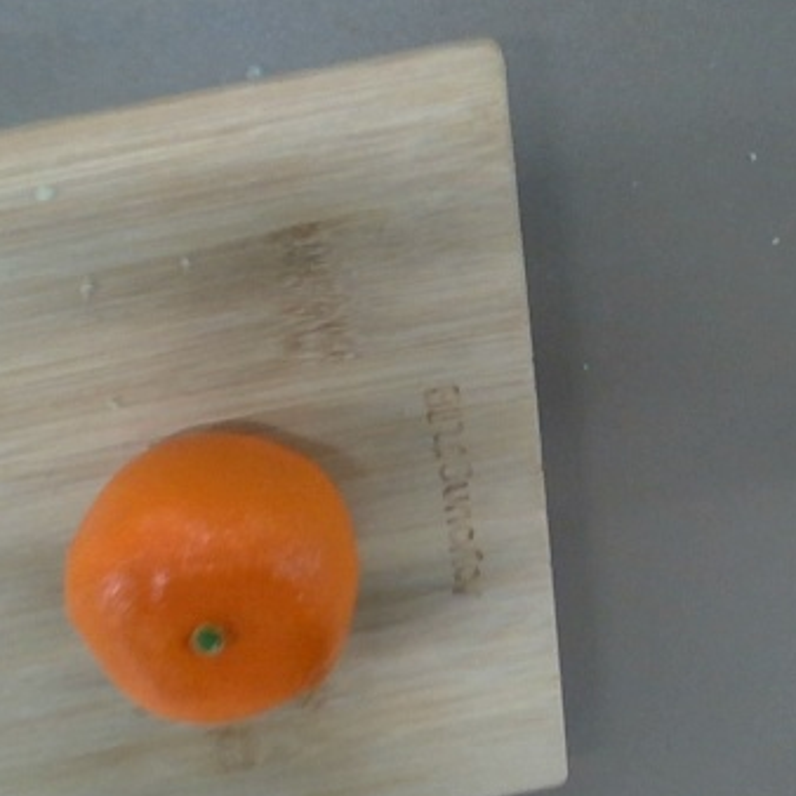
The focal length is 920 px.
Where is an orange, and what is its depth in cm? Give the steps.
Pixel: (213, 554)
Edge pixels: (67, 576), (356, 576)
Size in pixels = 356 - 67 = 289 px
Physical size ≈ 7.1 cm
Depth = focal length × physical size / size in pixels = 920 × 7.1 / 289 = 22.6 cm
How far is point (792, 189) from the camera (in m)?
0.250
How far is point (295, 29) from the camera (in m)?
0.223
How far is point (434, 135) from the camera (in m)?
0.223
